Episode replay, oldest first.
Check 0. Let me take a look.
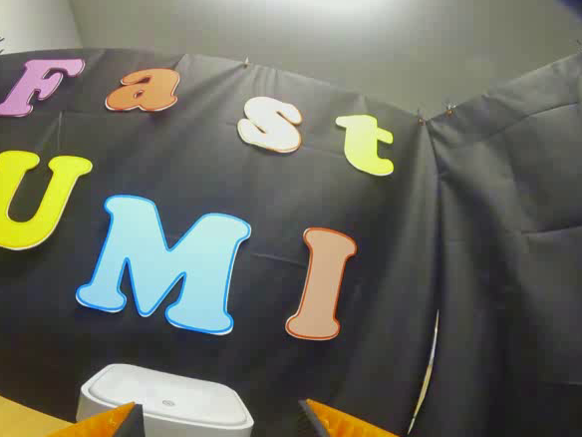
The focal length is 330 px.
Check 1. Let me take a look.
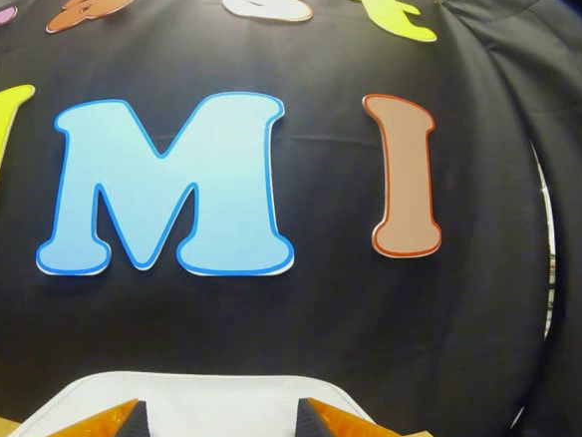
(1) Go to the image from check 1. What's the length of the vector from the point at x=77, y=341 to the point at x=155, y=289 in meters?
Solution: roughly 0.154 meters
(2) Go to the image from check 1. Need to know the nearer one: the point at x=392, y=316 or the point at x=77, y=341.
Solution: the point at x=77, y=341
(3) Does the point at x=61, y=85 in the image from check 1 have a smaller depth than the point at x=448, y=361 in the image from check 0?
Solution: yes
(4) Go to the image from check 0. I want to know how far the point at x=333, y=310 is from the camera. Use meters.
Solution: roughly 0.739 meters
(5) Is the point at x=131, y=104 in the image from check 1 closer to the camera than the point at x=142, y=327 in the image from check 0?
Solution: yes
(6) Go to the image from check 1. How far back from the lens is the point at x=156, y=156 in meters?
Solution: roughly 0.381 meters
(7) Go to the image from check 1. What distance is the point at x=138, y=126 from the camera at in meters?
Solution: roughly 0.388 meters
